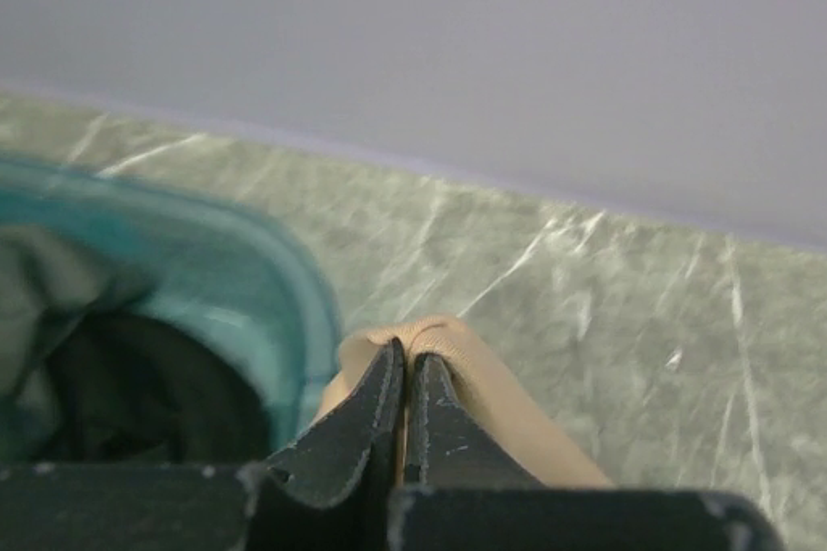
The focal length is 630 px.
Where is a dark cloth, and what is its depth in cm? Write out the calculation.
Location: (145, 395)
Endpoints: (53, 386), (251, 389)
Size in the image = sqrt((251 - 53)^2 + (389 - 386)^2) = 198 px
Physical size ≈ 9.8 cm
Depth = focal length * physical size / size in the image = 630 * 9.8 / 198 = 31.2 cm
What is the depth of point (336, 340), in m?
0.29
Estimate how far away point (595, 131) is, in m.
0.35
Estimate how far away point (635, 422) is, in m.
0.37
